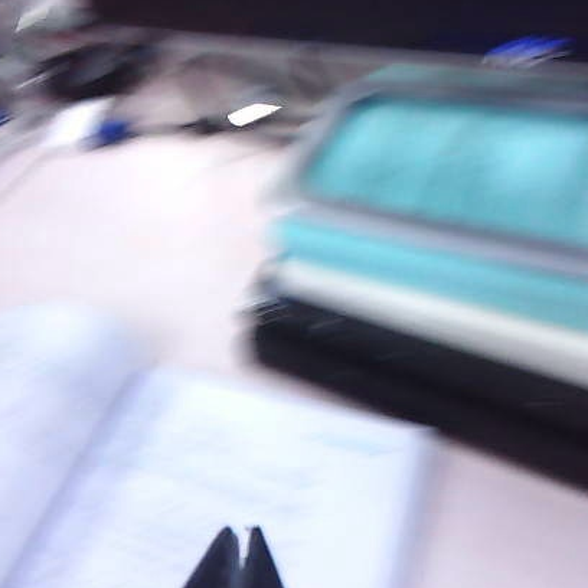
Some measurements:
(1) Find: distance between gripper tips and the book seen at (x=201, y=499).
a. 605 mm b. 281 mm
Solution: b. 281 mm
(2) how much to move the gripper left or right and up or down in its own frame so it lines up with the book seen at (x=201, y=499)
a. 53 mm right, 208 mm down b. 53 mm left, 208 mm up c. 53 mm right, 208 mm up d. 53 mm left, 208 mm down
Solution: d. 53 mm left, 208 mm down
